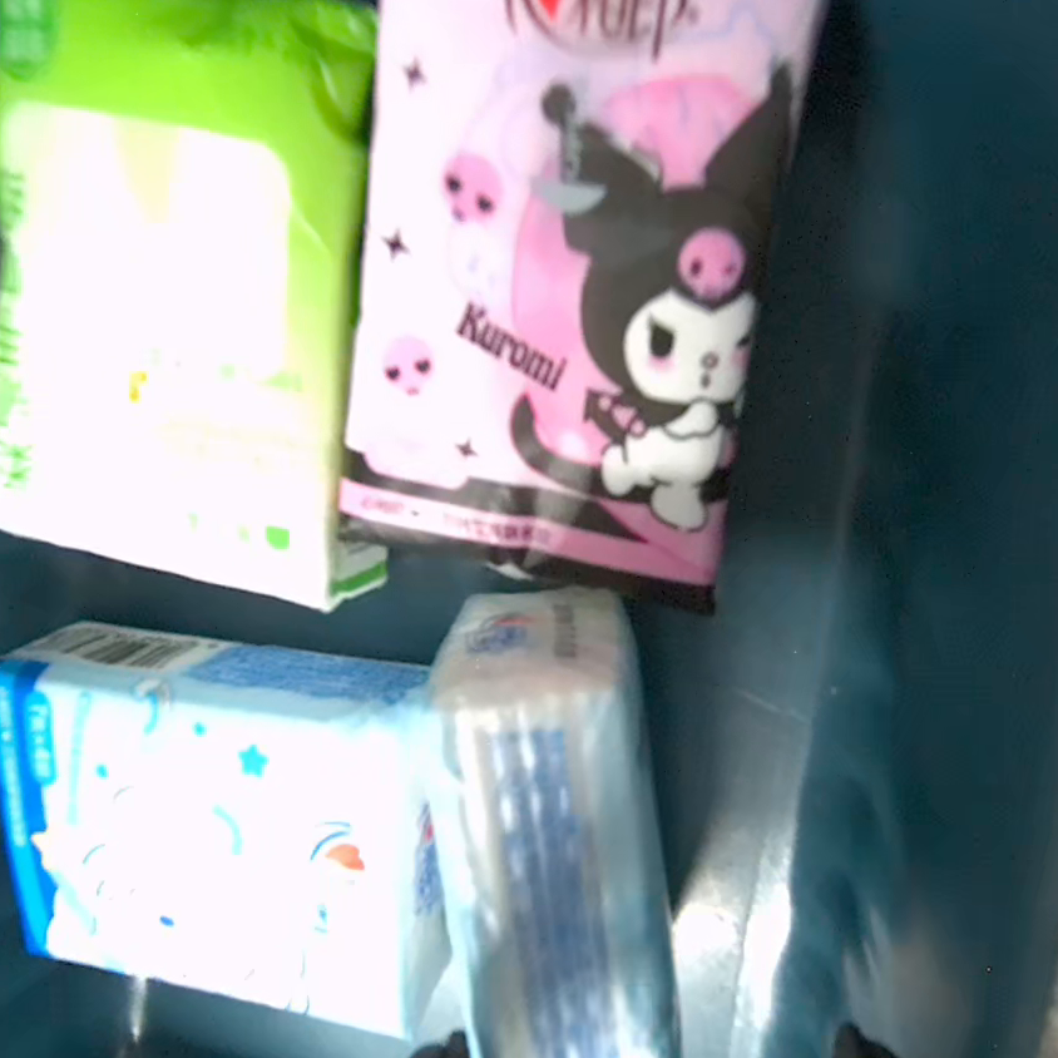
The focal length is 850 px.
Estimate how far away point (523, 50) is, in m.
0.095
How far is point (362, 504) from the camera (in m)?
0.110
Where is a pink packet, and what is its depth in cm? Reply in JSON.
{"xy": [596, 54], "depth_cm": 9.4}
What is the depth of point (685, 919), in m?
0.151
